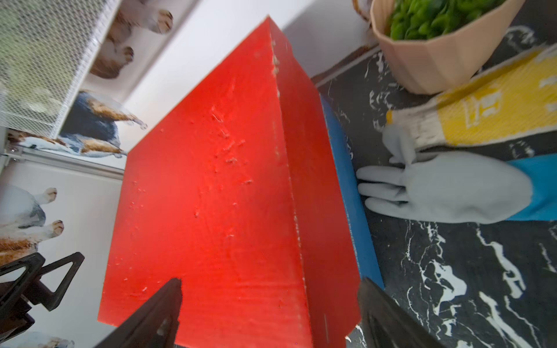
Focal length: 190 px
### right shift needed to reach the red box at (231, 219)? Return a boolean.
false

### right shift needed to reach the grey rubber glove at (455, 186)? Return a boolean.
true

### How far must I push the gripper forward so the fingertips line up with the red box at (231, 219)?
Around 2.3 inches forward.

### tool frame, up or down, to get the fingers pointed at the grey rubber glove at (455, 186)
It's down in the gripper's frame.

